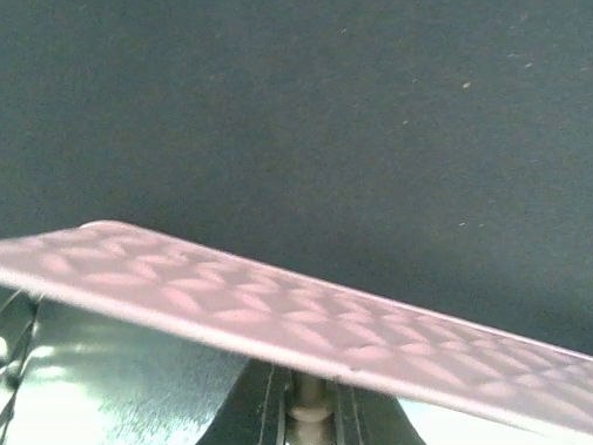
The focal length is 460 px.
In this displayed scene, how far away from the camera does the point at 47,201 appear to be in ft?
0.35

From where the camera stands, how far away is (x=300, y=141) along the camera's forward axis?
0.10 m

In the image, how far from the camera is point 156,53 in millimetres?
103

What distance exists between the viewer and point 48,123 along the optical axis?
10.5cm

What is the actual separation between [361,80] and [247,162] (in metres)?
0.03

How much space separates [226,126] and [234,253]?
1.14 inches

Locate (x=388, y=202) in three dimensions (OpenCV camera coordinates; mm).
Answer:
(21, -5, 104)

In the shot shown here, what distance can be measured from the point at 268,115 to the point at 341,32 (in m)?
0.03

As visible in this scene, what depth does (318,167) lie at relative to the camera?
10.4 cm

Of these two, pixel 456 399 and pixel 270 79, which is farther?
pixel 270 79

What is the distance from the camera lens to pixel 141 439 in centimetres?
11.0

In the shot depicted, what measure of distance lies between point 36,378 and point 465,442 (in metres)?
0.10

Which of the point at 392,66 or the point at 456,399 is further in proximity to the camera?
the point at 392,66

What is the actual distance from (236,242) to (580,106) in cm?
8.3

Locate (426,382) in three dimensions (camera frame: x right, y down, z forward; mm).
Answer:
(18, 22, 65)

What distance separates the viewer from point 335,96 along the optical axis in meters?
0.10

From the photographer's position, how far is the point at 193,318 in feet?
0.20

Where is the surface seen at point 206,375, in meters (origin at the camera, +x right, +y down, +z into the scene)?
(-0.021, 0.036, 0.108)

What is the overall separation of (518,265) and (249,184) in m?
0.06

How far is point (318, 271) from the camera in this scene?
0.10 metres

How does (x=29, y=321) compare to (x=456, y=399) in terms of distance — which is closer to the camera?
(x=456, y=399)
